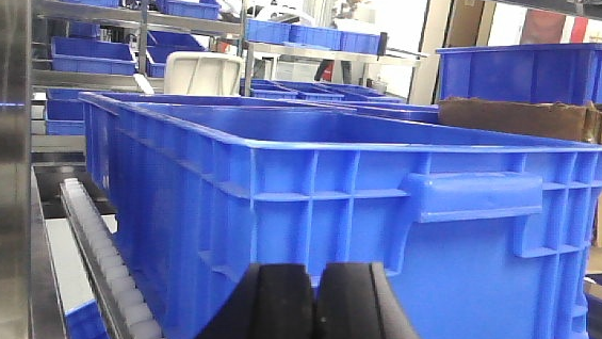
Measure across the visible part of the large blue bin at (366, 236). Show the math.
True size ≈ 44.5 cm
Edge pixels: (118, 215), (587, 255)
Apparent size = √((587 − 118)² + (255 − 215)²) = 471 px
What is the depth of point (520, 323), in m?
0.403
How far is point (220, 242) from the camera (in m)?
0.306
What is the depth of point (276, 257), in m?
0.290
